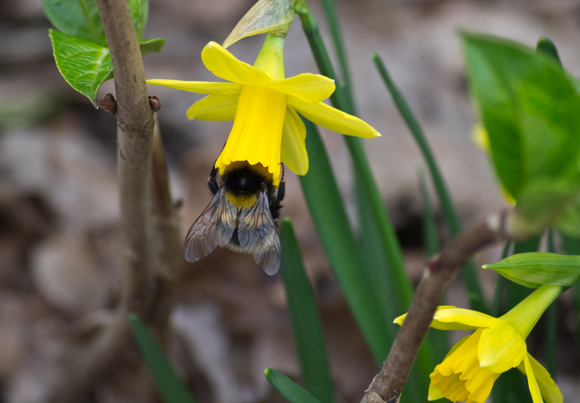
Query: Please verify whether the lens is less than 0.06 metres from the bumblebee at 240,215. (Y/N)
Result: N
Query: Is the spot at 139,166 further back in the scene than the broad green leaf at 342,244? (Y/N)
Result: N
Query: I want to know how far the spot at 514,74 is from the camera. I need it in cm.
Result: roughly 8.4 centimetres
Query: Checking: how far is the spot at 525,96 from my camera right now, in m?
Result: roughly 0.082 metres
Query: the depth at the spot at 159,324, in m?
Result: roughly 0.182 metres
